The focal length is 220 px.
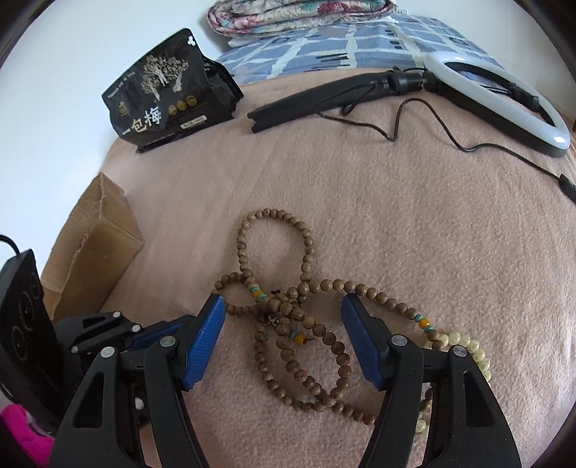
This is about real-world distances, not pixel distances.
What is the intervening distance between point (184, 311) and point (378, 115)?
24.5 centimetres

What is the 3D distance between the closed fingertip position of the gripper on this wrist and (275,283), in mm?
13

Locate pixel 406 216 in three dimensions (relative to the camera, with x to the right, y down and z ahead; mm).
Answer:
(79, -15, 127)

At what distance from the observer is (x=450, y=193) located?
12.2 cm

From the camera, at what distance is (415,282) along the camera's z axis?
0.108m

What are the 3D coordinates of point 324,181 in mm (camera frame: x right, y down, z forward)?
(31, -44, 162)

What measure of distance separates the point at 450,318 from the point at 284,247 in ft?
0.374

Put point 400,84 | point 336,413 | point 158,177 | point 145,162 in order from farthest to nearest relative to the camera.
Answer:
point 145,162 → point 158,177 → point 400,84 → point 336,413

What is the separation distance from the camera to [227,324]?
0.441 feet

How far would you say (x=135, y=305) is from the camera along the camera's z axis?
0.562 ft

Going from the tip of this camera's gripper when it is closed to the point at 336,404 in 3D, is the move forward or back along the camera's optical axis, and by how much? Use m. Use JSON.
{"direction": "back", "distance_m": 0.040}

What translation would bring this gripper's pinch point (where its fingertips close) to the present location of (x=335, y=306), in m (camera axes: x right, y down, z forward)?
(0.028, 0.001, -0.011)

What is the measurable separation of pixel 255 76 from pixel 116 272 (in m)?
0.421

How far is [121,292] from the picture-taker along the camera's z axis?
18.7 cm

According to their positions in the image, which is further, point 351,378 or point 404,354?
point 351,378

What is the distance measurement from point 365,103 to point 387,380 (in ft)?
0.794

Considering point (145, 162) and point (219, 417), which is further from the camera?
point (145, 162)

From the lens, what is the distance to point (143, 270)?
0.187m

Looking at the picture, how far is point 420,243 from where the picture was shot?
116 millimetres

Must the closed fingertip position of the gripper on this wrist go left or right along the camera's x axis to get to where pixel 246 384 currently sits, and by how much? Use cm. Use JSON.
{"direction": "left", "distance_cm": 2.3}

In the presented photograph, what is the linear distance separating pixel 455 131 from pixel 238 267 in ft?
0.739

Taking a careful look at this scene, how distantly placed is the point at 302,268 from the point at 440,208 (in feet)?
0.334

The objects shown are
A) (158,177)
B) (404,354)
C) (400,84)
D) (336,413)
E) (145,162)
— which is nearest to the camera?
(404,354)

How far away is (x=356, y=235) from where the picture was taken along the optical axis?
0.134 meters

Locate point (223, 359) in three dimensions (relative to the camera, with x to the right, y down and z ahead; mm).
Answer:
(-38, 77, 124)

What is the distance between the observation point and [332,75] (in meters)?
0.235

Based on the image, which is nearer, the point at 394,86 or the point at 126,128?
the point at 394,86
